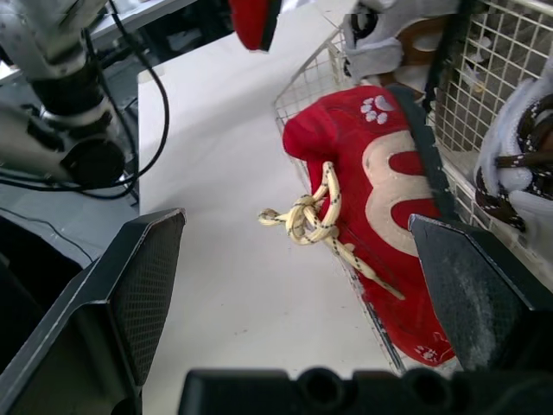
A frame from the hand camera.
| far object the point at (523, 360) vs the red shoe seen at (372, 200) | the red shoe seen at (372, 200) |
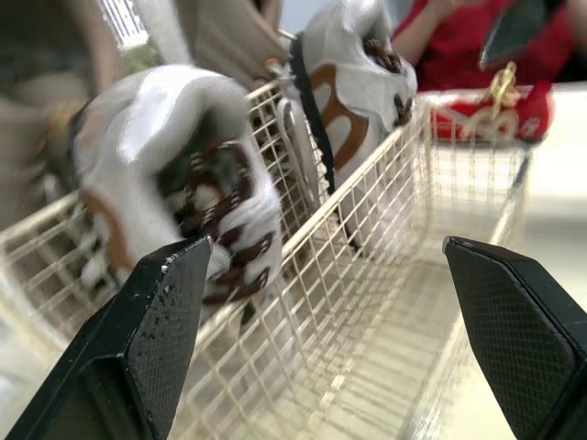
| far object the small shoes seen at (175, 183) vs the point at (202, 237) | the small shoes seen at (175, 183) |
